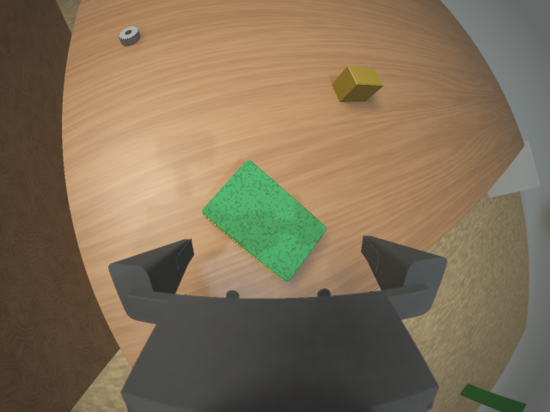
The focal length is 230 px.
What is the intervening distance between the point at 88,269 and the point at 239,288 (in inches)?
6.36

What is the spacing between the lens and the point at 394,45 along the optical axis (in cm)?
35.1

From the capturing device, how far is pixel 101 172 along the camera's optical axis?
7.56 inches

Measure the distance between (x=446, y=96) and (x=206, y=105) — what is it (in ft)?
1.642

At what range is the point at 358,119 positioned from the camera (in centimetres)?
28.3

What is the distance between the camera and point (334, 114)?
27.3 centimetres

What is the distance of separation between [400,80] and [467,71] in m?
0.459

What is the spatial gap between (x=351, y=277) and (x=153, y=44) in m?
0.390

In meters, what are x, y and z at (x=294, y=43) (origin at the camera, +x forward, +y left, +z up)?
(0.278, -0.028, 0.238)

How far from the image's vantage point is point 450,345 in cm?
147.9

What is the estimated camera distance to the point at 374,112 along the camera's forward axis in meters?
0.294

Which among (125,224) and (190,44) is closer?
(125,224)

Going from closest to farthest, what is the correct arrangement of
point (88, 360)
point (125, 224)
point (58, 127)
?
point (125, 224), point (88, 360), point (58, 127)

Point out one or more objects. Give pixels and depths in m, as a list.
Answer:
- block [357,84]: 0.236 m
- gear [129,36]: 0.201 m
- sponge [265,221]: 0.193 m

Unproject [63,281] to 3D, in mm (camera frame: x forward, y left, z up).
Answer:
(249, 347, -125)

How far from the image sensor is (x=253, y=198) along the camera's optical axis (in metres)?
0.193

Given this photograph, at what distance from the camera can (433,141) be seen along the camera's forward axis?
32.7 cm

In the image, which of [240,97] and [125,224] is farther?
[240,97]
